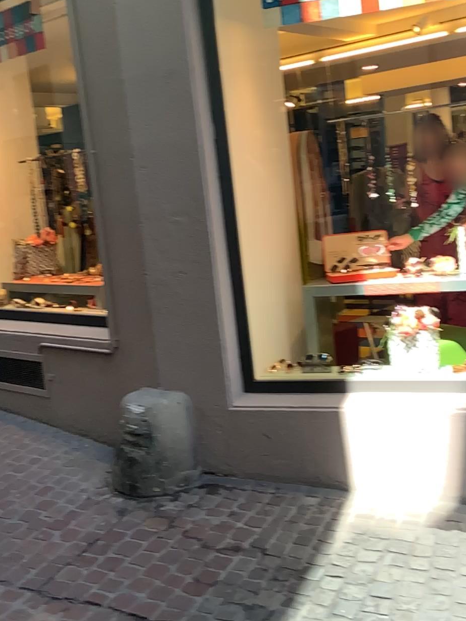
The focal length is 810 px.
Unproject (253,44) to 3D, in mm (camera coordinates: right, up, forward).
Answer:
(116, 1470, 4354)

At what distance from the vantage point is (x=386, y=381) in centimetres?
385

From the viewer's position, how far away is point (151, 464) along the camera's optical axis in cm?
402

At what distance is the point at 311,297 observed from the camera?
186 inches

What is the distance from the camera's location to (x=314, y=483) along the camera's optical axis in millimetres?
4008

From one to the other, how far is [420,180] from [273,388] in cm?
146

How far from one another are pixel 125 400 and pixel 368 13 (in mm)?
2211

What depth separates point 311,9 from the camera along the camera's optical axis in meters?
3.68

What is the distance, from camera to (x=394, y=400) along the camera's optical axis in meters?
3.80

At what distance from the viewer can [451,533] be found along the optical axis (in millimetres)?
3477

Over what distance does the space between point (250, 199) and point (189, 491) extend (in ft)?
4.99

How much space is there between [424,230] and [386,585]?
2097mm

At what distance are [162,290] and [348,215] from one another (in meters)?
1.34

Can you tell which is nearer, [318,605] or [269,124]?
[318,605]

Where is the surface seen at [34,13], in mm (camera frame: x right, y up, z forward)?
(-1184, 1762, 4708)

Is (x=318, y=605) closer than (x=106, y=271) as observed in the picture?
Yes

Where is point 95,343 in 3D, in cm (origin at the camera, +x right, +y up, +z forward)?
(-77, -18, 455)

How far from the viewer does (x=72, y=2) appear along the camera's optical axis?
13.4ft

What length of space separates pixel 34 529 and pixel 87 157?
1.89 metres

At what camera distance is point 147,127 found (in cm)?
393
